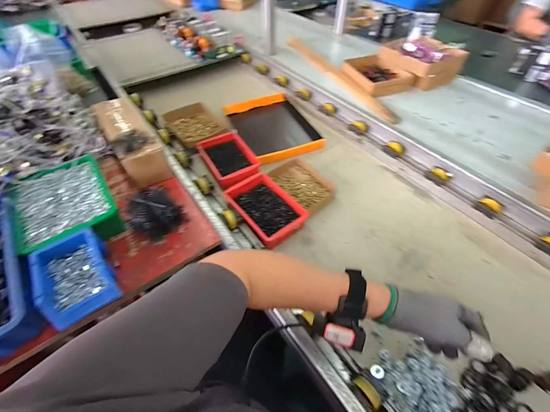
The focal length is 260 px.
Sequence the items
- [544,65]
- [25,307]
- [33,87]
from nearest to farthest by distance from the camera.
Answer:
[25,307] < [33,87] < [544,65]

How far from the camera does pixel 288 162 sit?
80.3 centimetres

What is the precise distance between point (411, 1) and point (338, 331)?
206.6 centimetres

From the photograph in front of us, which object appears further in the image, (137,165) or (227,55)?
(227,55)

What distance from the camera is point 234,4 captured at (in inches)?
61.36

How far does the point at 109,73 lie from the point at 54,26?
22.0 centimetres

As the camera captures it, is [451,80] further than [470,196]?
Yes

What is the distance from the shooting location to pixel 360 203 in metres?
0.732

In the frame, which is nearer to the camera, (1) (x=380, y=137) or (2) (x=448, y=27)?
(1) (x=380, y=137)

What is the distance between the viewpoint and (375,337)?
0.512m

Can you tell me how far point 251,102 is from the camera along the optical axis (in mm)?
1006

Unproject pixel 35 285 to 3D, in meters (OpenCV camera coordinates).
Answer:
(-0.398, 0.133, 0.431)

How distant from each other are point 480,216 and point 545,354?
30.3 centimetres

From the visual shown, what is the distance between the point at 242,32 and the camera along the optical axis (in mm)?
1462

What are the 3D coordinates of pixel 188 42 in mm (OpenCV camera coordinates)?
(-387, -734, 1163)

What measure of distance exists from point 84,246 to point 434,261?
0.764 meters

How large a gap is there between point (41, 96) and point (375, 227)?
0.902 metres

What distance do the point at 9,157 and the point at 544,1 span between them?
217.5 cm

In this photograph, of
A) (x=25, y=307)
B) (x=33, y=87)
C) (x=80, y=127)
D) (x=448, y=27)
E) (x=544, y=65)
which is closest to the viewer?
(x=25, y=307)

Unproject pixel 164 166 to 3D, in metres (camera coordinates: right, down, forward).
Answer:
(-0.287, -0.103, 0.678)

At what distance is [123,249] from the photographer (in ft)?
1.840

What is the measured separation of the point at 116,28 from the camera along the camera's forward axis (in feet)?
4.931

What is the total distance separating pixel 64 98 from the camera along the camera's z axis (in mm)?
700
